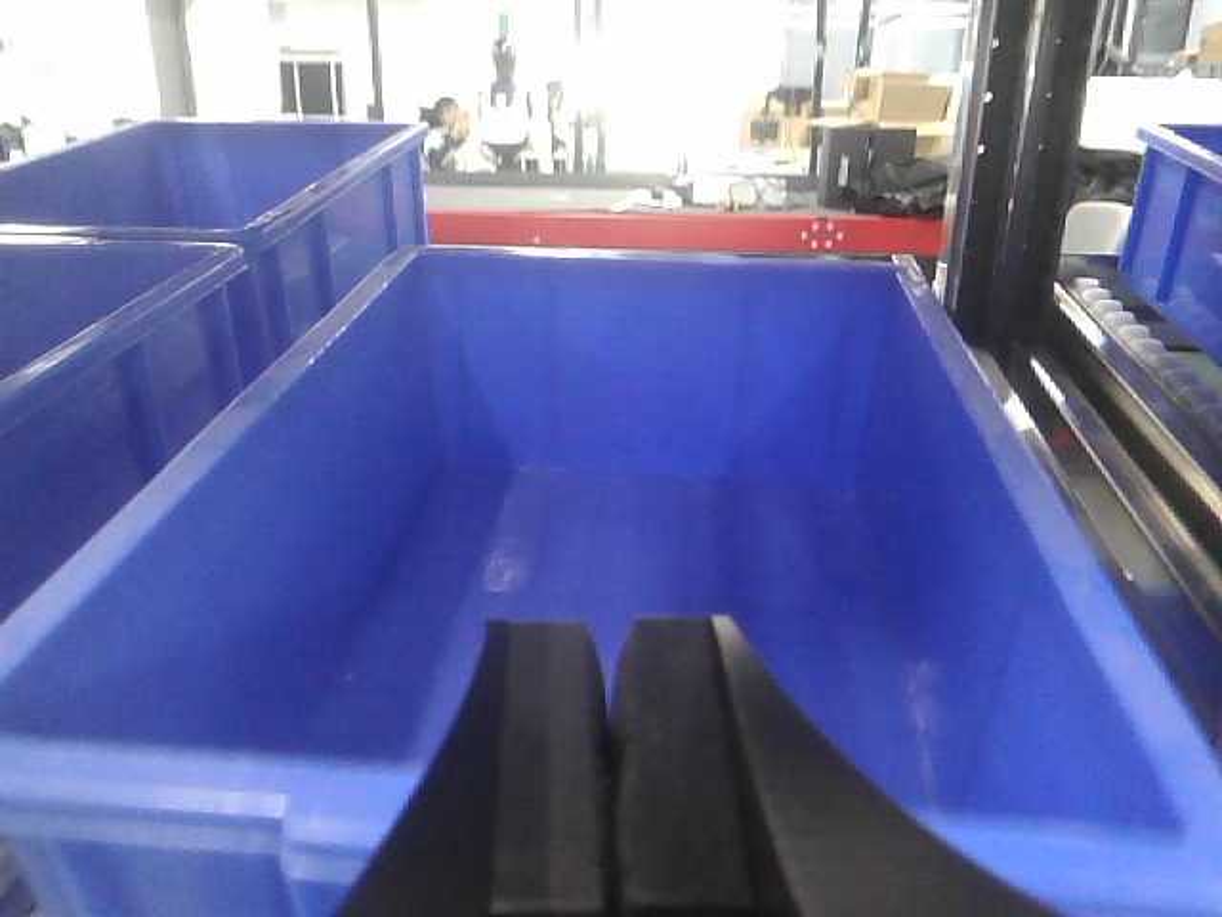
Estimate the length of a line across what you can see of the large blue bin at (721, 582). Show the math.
Real size ≈ 36.9 cm
Endpoints: (50, 582), (1108, 582)
Size in pixels = 1108 - 50 = 1058 px
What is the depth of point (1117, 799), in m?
0.277
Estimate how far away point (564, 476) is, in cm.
71.4
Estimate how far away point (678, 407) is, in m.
0.699
